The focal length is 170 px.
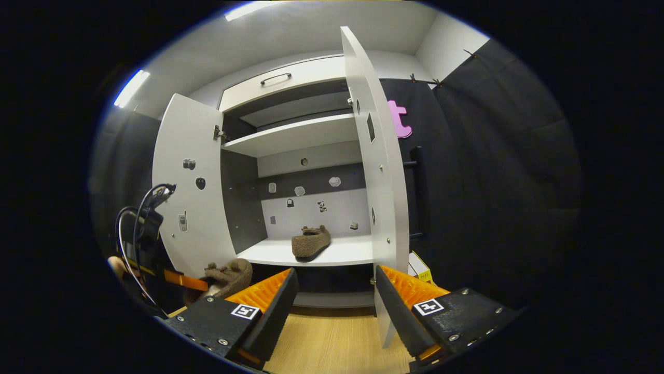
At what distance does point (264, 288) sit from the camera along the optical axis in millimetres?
104

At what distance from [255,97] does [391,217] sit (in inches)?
24.54

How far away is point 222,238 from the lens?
44.9 cm

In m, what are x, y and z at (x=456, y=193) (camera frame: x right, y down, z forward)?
(0.746, 0.016, 0.797)

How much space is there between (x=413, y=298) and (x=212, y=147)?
2.134 ft

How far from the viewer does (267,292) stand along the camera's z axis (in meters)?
0.099

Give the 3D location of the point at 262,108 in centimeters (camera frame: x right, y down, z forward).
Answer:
(-29.0, -38.7, 55.9)

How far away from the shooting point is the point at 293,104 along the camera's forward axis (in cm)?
58.4

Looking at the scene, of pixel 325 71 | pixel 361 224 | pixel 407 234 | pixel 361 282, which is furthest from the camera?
pixel 361 224

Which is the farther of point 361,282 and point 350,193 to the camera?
point 350,193

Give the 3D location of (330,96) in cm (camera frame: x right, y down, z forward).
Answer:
(-0.7, -42.4, 55.9)

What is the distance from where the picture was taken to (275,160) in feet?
2.522

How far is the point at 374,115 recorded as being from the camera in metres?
0.178

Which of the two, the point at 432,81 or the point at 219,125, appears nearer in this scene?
the point at 219,125

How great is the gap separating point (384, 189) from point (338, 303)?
1.598ft

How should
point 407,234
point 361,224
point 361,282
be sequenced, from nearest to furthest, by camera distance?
point 407,234 < point 361,282 < point 361,224

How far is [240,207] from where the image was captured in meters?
0.605

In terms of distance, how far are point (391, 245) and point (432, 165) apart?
0.855 metres

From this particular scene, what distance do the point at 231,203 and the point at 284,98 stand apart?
49.9 cm

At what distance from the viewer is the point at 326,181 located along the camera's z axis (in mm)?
745

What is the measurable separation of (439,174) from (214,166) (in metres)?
1.094

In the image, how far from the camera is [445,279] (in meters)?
0.773

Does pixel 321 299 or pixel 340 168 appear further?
pixel 340 168
